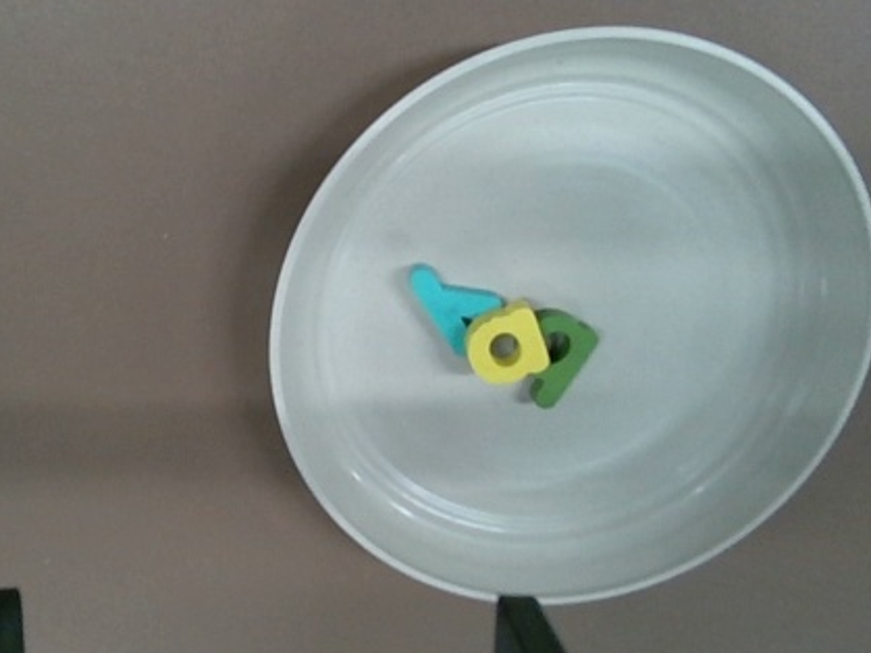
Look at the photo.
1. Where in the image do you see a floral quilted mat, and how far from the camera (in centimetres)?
no floral quilted mat in this image
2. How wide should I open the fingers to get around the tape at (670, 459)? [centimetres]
no tape in view
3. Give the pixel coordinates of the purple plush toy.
not found
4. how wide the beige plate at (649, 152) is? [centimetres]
19.6 centimeters
